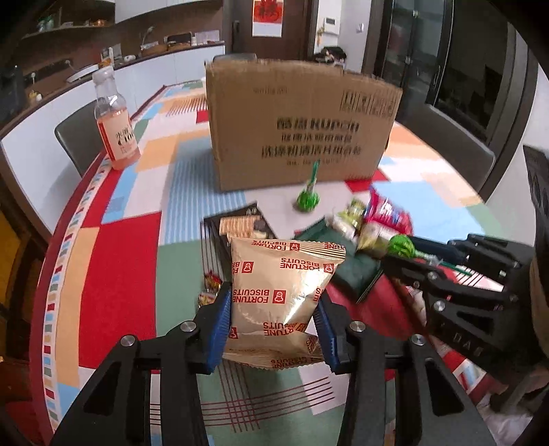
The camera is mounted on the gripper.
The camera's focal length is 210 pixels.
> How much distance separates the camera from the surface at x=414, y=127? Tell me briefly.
Along the camera's viewing axis, the surface at x=414, y=127 is 23.6 inches out.
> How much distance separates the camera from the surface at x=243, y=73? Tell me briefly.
Along the camera's viewing axis, the surface at x=243, y=73 is 6.2 inches out.
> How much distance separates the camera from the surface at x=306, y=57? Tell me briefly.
Along the camera's viewing axis, the surface at x=306, y=57 is 73.3 inches out.
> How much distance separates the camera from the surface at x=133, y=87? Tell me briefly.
Along the camera's viewing axis, the surface at x=133, y=87 is 52.3 inches out.
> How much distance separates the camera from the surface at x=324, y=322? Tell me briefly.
Along the camera's viewing axis, the surface at x=324, y=322 is 3.4 inches out.
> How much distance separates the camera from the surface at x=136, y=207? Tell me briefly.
Along the camera's viewing axis, the surface at x=136, y=207 is 9.6 inches out.
